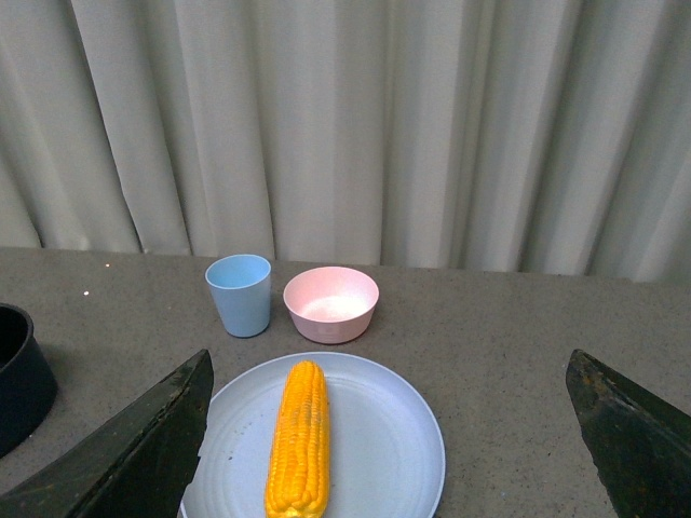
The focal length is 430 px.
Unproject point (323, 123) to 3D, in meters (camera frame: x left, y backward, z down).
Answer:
(0.030, -0.573, -0.188)

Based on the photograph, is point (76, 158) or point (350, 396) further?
point (76, 158)

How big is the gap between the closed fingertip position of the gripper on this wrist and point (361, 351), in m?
0.421

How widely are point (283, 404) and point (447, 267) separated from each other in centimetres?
39.7

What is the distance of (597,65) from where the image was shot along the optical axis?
531 millimetres

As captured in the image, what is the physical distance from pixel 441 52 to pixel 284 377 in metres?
0.427

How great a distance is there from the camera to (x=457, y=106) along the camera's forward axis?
55.8cm

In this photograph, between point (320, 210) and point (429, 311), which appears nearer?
point (429, 311)

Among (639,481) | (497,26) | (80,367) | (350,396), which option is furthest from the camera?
(497,26)

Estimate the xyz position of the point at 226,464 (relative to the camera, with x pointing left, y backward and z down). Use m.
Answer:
(0.105, -0.375, 0.176)

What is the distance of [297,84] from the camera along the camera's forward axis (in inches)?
21.90

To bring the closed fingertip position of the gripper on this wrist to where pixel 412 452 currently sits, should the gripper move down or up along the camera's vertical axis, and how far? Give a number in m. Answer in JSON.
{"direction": "down", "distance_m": 0.146}

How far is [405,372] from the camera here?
481 mm

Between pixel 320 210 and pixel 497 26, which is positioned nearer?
pixel 497 26

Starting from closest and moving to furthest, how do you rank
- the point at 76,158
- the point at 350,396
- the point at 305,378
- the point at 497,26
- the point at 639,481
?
the point at 639,481 → the point at 305,378 → the point at 350,396 → the point at 497,26 → the point at 76,158

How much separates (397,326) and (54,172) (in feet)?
1.884

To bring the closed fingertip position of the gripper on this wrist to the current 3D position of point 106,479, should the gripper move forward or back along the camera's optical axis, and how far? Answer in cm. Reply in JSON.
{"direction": "back", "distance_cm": 3.8}

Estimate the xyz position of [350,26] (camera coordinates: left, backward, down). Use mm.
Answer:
(-5, -509, -284)

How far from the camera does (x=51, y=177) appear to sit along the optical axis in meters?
0.668

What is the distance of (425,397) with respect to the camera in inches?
17.74

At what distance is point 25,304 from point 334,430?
19.25 inches

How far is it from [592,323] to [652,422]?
1.811 ft

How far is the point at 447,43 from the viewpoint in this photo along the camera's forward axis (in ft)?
1.703

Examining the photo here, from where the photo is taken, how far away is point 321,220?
2.154 ft

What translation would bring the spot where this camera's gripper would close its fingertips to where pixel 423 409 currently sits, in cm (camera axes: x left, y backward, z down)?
(-6.5, -30.1, 11.3)

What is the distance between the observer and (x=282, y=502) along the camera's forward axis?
30.5cm

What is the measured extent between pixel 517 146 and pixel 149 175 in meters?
0.523
